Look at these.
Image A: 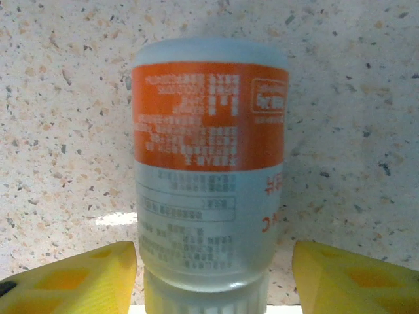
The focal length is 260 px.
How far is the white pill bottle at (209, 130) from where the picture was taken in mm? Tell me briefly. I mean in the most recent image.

About 56mm.

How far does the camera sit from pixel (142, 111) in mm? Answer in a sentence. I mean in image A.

It's 62mm away.

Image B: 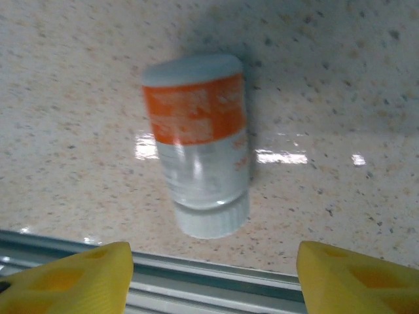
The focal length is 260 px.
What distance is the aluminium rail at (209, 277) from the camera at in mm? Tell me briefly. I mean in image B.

Approximately 216mm.

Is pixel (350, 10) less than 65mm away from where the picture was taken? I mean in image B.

No

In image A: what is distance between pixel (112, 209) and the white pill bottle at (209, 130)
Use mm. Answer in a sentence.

I'd say 76mm.

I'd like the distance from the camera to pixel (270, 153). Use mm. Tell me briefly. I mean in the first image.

Close to 62mm.

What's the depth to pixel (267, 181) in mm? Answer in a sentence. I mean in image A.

I'd estimate 63mm.

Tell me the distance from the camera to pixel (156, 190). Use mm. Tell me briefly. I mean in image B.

Close to 178mm.

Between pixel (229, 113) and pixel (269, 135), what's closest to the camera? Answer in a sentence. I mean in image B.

The nearer one is pixel (229, 113).

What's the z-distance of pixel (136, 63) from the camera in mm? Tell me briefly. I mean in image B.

Roughly 139mm.

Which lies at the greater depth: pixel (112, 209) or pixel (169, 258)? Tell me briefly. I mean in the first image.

Looks like pixel (112, 209).

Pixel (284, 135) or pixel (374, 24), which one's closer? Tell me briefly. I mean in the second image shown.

Should be pixel (374, 24).

